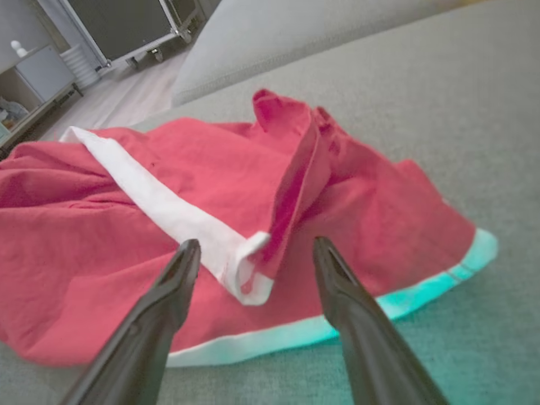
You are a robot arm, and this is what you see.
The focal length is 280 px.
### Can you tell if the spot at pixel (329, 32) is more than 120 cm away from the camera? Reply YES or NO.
NO.

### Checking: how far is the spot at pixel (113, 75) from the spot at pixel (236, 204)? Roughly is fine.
332 cm.

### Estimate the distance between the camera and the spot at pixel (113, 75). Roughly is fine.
277 cm.

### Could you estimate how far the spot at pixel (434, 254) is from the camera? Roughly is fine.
11 cm.

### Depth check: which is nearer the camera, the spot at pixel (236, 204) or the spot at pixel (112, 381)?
The spot at pixel (112, 381).

